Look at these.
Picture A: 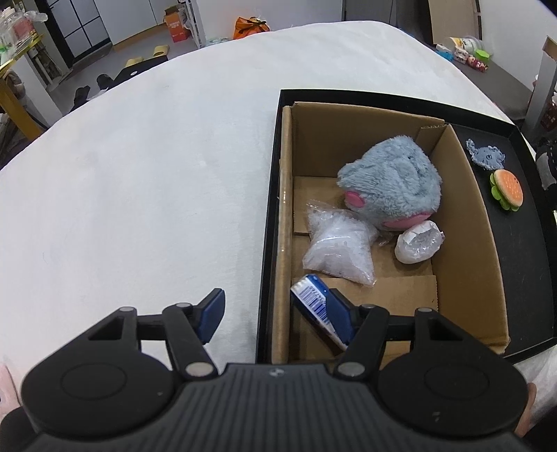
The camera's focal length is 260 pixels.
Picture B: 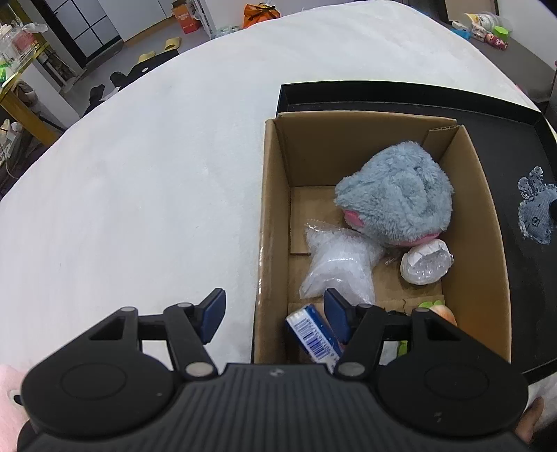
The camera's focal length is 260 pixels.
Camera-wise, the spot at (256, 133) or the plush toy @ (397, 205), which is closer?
the plush toy @ (397, 205)
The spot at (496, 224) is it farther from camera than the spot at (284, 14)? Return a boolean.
false
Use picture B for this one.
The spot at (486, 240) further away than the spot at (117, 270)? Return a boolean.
false
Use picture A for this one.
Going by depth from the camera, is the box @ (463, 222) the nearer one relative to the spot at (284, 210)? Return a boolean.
false
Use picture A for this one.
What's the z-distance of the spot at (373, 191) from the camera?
18.7 centimeters
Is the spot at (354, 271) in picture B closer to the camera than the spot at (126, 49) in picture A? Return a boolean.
true
